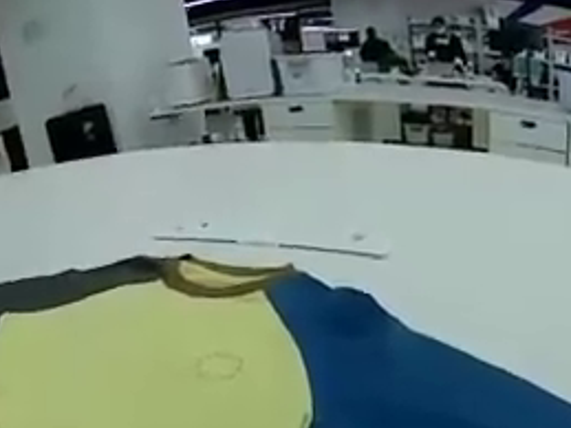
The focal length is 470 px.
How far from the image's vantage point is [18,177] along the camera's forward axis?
1.35 metres

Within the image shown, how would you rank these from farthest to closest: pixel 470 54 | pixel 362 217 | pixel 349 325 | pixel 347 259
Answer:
pixel 470 54, pixel 362 217, pixel 347 259, pixel 349 325

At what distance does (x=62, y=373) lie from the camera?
0.988 feet

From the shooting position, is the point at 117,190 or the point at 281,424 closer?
the point at 281,424

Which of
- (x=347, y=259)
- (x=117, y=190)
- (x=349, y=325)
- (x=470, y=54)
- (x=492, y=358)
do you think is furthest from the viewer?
(x=470, y=54)

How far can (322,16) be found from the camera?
6173mm

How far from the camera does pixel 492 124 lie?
205.9 centimetres

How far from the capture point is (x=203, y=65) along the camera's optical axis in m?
2.65

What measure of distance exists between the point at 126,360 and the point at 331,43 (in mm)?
6494

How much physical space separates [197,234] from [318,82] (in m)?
1.97

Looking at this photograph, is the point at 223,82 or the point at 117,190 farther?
the point at 223,82

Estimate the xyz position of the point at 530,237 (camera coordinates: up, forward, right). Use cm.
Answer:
(-0.7, 50.9, 29.4)

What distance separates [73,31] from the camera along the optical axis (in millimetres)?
2587

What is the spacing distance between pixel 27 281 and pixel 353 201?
17.23 inches

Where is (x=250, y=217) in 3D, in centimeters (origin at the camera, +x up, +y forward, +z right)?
(-0.4, 61.0, -4.6)

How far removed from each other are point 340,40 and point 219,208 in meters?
6.13

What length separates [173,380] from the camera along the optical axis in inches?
11.36

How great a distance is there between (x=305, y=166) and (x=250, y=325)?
1.822 feet

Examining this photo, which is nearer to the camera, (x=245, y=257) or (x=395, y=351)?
(x=395, y=351)

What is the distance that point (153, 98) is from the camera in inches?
114.84

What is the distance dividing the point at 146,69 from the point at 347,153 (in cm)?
231.8

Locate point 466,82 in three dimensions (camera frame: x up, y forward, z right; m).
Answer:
(1.570, 4.797, 1.993)

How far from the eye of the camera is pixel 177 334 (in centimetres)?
34.5
